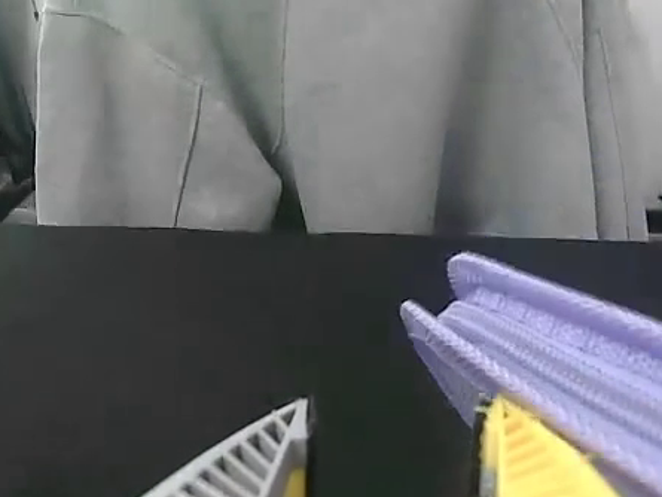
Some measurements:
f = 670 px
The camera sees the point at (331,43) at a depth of 0.593 m.
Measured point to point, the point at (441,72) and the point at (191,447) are 0.391 m apart.
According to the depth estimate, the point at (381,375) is 0.389 m from the camera.
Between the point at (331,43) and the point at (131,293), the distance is 0.279 m.
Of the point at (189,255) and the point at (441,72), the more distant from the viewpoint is the point at (441,72).
